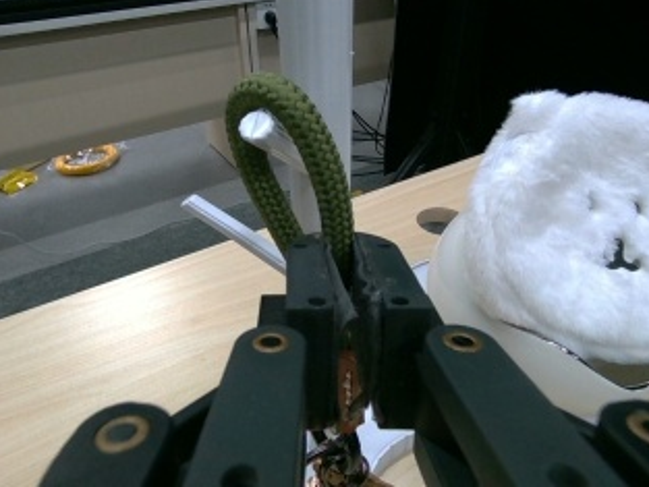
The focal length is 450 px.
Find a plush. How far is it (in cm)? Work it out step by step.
Location: (604, 212)
Endpoints: (602, 94), (602, 359)
Size in the image = 359 - 94 = 265 px
Actual size ≈ 12.6 cm
Depth = focal length · actual size / size in the image = 450 · 12.6 / 265 = 21.4 cm
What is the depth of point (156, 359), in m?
0.317
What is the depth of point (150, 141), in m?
2.280
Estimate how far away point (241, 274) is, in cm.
39.0
